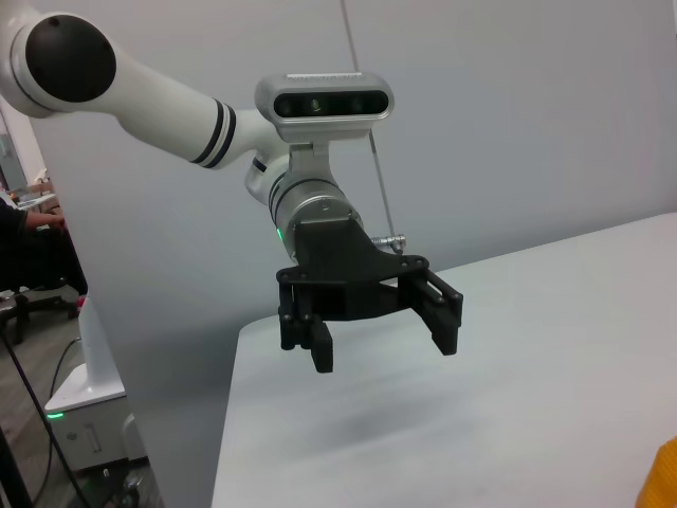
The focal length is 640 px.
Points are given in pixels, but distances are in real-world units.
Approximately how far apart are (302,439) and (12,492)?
981mm

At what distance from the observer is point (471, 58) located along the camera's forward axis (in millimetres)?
826

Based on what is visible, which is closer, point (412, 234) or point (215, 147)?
point (215, 147)

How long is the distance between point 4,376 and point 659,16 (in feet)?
9.55

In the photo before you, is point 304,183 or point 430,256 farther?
point 430,256

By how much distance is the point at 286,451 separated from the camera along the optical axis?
0.51 meters

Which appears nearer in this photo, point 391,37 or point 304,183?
point 304,183

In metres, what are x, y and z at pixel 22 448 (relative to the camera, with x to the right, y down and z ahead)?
(-1.068, 0.637, 2.139)

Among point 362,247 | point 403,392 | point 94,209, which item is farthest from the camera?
point 94,209

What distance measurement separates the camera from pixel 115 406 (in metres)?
1.93

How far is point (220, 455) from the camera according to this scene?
0.52m

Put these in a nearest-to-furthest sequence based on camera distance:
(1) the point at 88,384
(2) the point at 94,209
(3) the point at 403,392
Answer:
(3) the point at 403,392
(2) the point at 94,209
(1) the point at 88,384

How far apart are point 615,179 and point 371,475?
619 mm

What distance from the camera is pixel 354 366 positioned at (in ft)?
2.06

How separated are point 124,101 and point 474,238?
55.0 cm

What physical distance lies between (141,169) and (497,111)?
0.46m

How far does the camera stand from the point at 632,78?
0.86m

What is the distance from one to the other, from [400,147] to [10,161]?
9.945ft

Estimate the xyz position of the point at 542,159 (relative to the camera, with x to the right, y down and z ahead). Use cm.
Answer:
(26.6, -13.0, 87.1)

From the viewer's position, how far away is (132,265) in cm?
80.1

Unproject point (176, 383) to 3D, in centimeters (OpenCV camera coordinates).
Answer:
(-22.3, 16.8, 84.6)

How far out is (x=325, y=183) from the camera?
496mm

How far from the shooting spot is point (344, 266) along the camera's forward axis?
0.41 m
